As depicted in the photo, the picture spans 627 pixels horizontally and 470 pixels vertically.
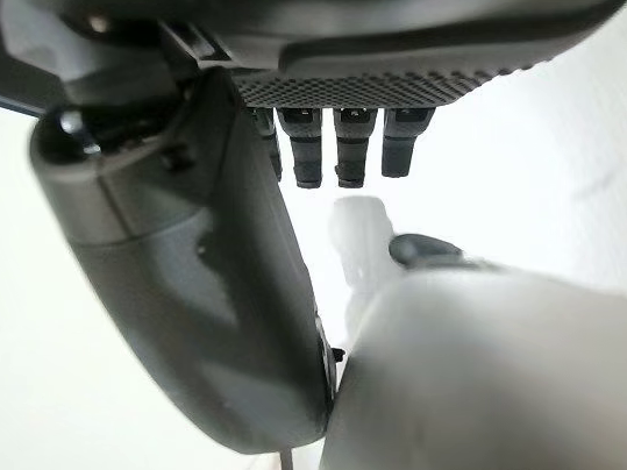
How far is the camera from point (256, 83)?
0.071 meters

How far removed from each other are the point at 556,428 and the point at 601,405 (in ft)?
0.096

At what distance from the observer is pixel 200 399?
76mm

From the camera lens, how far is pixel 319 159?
165mm

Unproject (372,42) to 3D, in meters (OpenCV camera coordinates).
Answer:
(0.009, -0.030, 0.055)

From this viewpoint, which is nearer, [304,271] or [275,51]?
[275,51]

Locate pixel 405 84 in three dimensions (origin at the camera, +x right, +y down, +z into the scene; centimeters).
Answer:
(1.9, -3.1, 7.3)

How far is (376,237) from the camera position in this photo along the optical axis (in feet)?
1.916

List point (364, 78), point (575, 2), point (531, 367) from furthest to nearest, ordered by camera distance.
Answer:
point (531, 367)
point (364, 78)
point (575, 2)

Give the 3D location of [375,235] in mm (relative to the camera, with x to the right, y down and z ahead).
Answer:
(103, 1, 585)

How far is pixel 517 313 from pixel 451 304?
31mm

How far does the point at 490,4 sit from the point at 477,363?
0.358 ft

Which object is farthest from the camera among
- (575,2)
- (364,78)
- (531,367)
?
(531,367)

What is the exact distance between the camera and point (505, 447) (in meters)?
0.088

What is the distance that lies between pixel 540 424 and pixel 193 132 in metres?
0.114

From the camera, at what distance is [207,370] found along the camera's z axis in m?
0.071

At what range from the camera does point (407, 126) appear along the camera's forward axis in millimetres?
135

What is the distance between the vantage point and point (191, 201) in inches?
2.02

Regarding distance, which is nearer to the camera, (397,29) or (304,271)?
(397,29)

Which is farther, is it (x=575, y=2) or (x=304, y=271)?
(x=304, y=271)

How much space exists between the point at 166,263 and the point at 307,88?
47 millimetres

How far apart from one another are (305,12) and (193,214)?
3.2 centimetres

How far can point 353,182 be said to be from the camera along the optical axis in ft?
0.605
